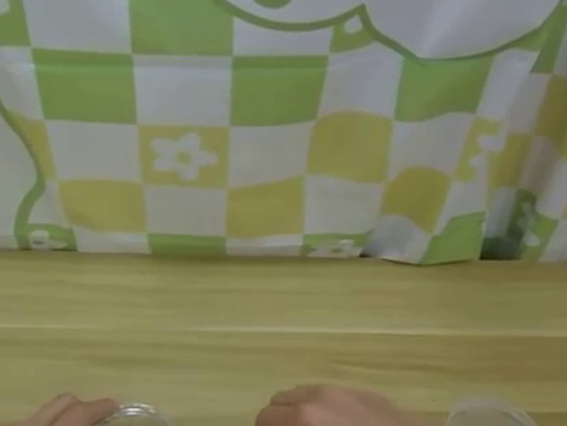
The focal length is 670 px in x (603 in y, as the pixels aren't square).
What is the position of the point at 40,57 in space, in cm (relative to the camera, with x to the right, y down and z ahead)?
(-17.7, -12.6, 47.2)

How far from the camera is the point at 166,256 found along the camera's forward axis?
66.0cm

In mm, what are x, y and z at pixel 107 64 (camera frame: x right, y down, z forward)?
(-129, -120, 476)

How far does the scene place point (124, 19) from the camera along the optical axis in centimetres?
45.2

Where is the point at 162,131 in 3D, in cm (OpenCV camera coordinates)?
(-9.6, -7.2, 52.2)

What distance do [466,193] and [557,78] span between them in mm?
138

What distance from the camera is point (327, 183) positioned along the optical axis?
591 millimetres

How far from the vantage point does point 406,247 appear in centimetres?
67.3

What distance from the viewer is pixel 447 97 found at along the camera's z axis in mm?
536

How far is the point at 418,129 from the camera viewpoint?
1.826 feet

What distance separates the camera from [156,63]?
1.574 ft

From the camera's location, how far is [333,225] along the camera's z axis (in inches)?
24.88

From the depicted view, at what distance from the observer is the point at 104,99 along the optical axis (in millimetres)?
498
